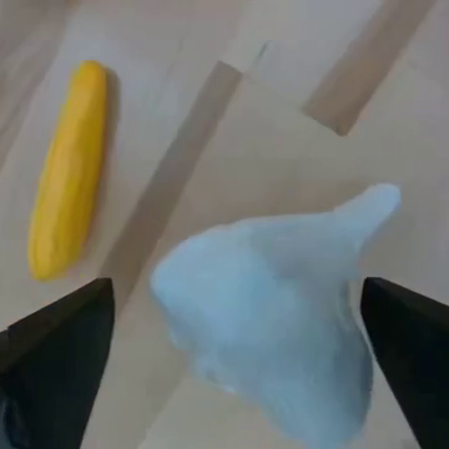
### To reach the small yellow chili near (70, 168), does the white garlic near (265, 318) need to go left or right, judging by the image?
left

### Toward the small yellow chili near (70, 168) in the image: is the white garlic near (265, 318) moved up or down?
up

### With fingers that open to 30 mm, is the small yellow chili near (70, 168) narrow enough for the gripper to close around it? Write 1 for yes and 0 for no.
1

